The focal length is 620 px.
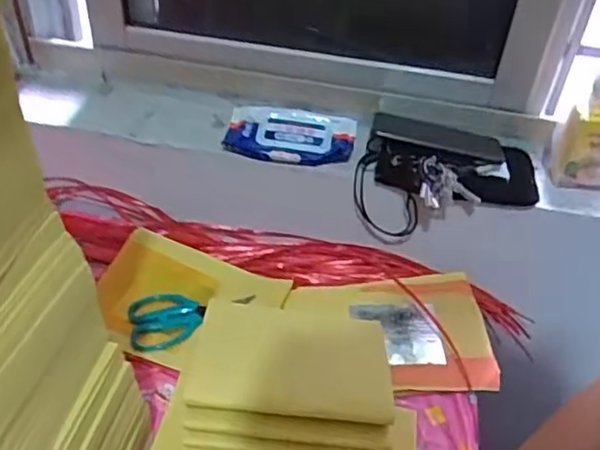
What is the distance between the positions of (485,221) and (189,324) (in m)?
0.388

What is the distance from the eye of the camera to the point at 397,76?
2.647 feet

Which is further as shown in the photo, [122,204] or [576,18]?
[122,204]

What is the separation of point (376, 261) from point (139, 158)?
359mm

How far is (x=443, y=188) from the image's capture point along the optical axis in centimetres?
74.3

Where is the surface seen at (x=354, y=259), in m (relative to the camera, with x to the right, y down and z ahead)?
(0.074, 0.046, 0.830)

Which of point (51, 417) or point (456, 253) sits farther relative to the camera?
point (456, 253)

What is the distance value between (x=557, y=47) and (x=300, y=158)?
1.095 ft

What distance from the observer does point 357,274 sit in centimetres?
81.8

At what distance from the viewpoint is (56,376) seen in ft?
1.566

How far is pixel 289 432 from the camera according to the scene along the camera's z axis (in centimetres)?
45.2

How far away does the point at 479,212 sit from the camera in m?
0.759

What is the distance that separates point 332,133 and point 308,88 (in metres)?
0.073

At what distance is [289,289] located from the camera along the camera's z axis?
2.656 ft

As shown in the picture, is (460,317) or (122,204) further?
(122,204)

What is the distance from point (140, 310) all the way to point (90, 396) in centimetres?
25.6

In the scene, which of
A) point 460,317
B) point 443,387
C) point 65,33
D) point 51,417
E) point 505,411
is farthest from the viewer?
point 65,33

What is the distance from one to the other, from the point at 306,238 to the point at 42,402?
0.462 meters

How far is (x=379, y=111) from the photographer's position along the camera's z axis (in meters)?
0.857

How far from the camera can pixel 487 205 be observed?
754 millimetres

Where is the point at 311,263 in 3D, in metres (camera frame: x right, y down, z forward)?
(0.016, 0.052, 0.832)

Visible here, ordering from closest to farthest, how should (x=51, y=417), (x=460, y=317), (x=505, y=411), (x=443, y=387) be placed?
(x=51, y=417), (x=443, y=387), (x=460, y=317), (x=505, y=411)

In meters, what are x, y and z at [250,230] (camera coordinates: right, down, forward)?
(-0.072, 0.007, 0.891)
